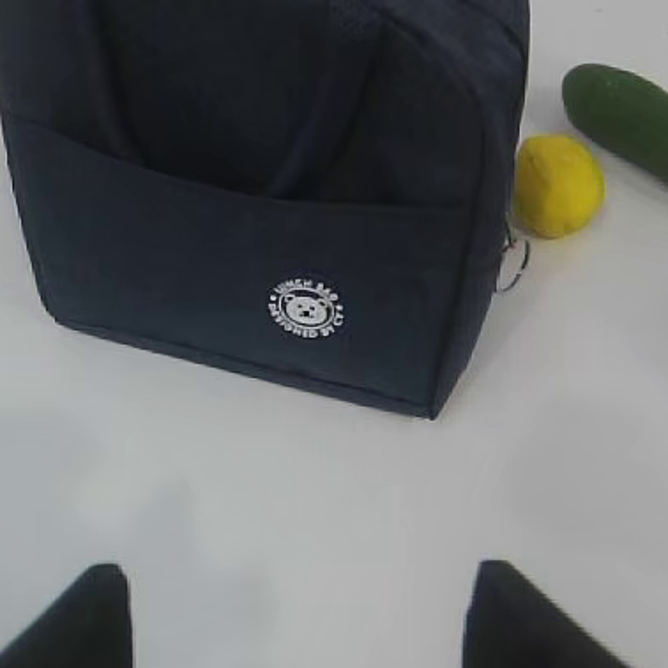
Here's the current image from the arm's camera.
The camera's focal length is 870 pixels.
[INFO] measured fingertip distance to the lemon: 424 millimetres.
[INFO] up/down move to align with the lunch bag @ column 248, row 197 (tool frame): 21 millimetres up.
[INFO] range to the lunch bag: 353 millimetres.
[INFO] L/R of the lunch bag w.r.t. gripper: Left.
